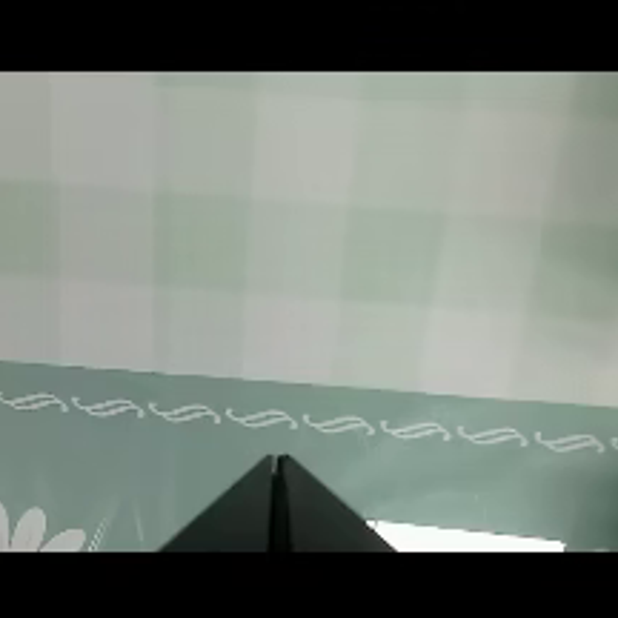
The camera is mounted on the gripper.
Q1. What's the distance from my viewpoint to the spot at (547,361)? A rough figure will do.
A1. approx. 0.31 m

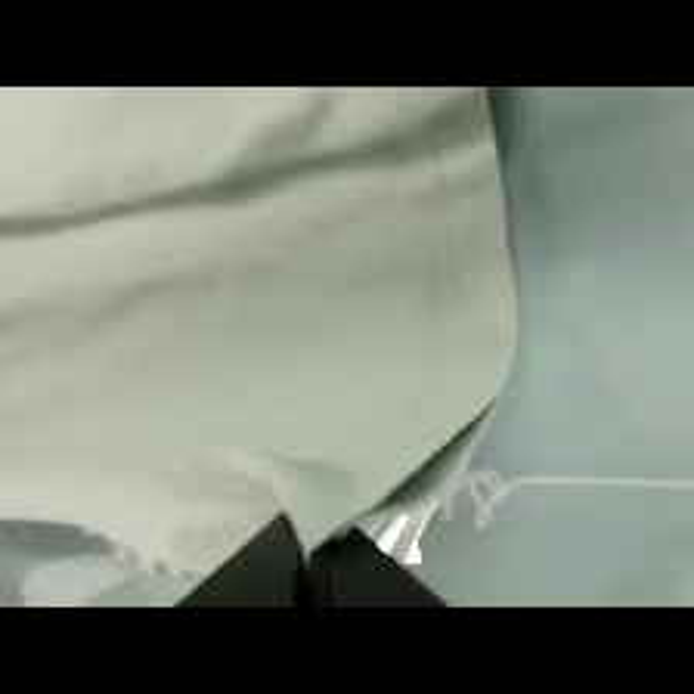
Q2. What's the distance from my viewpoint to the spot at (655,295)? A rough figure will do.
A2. approx. 0.18 m

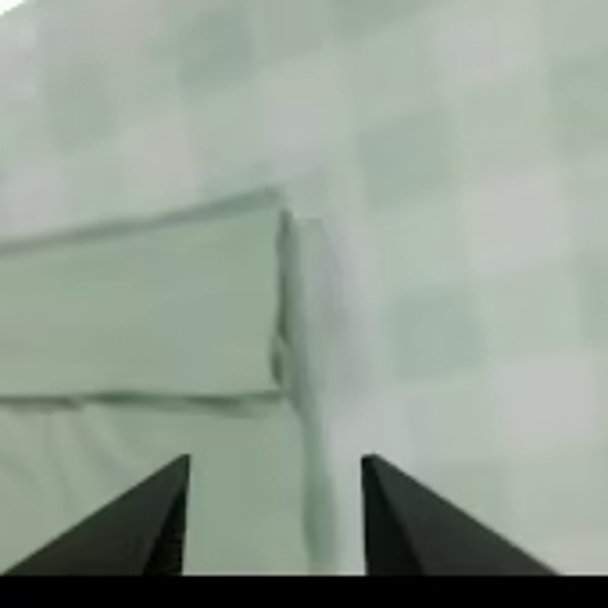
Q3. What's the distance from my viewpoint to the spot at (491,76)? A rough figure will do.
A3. approx. 0.34 m

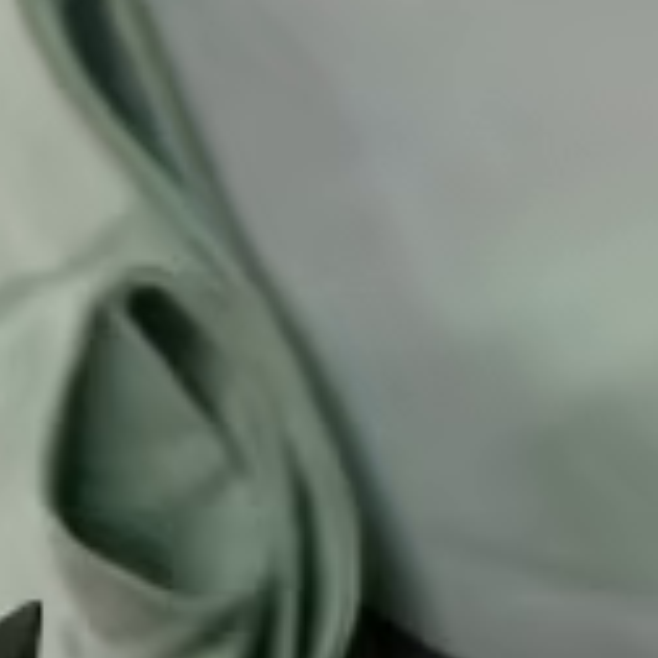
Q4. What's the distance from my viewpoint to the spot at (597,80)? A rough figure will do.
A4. approx. 0.13 m

